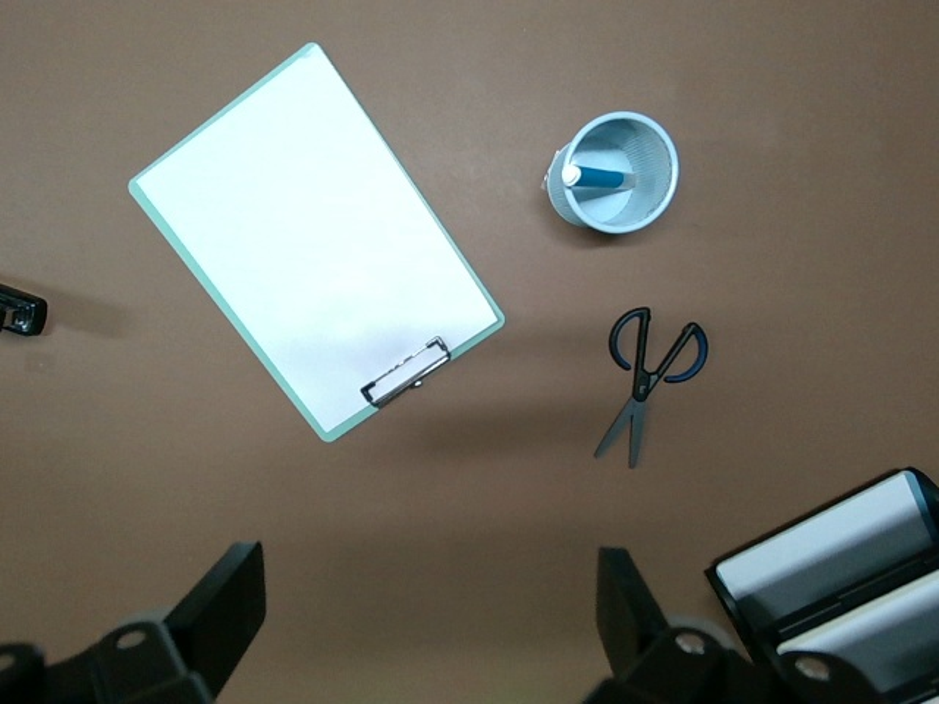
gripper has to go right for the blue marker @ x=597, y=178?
Yes
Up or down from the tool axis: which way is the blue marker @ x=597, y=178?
Up
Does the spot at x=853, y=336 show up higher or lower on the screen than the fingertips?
Higher
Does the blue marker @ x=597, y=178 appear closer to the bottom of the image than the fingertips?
No
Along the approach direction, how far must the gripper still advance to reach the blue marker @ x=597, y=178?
About 13.6 in
